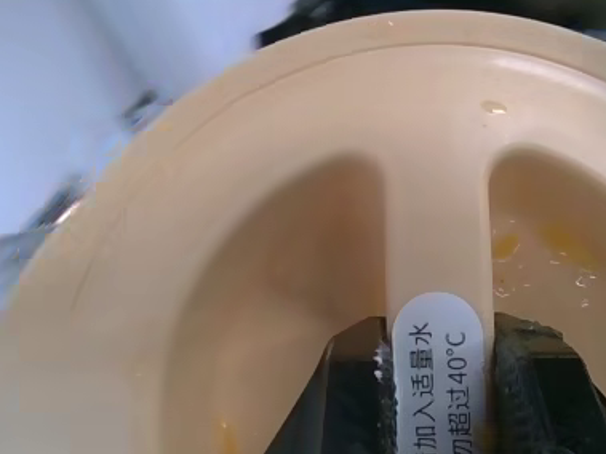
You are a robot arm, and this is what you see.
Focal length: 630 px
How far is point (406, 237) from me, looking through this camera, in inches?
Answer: 3.6
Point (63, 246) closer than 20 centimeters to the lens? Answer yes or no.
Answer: Yes
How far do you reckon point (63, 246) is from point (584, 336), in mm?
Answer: 90
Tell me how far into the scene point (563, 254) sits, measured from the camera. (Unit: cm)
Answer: 11.1
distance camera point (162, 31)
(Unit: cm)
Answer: 94.0
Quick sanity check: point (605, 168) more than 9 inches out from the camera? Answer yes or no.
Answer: No
